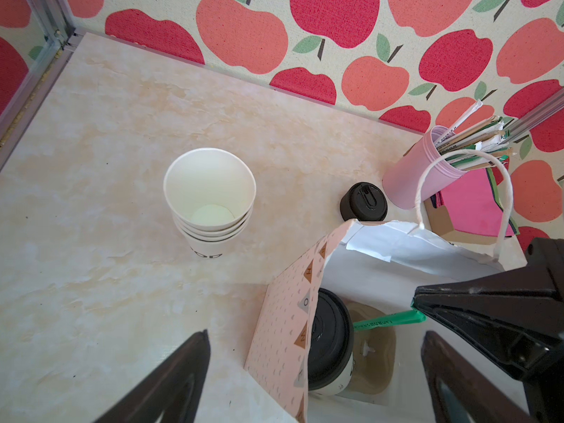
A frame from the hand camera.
end effector lateral offset to the black lid at (363, 204) = Right by 91 millimetres
forward gap from fingertips along the tool axis to the black lid at (363, 204) = 340 millimetres
